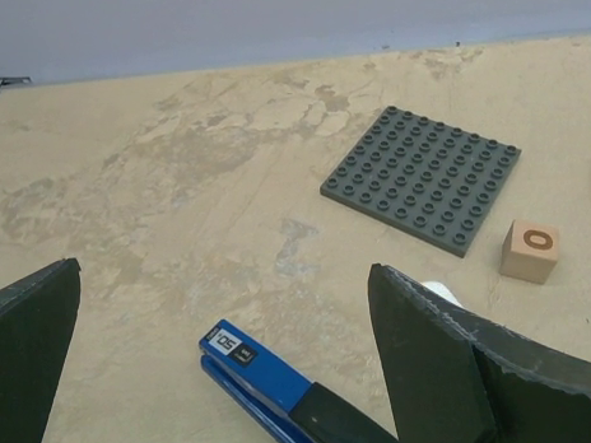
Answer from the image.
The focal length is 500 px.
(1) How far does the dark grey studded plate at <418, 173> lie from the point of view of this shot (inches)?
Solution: 16.8 inches
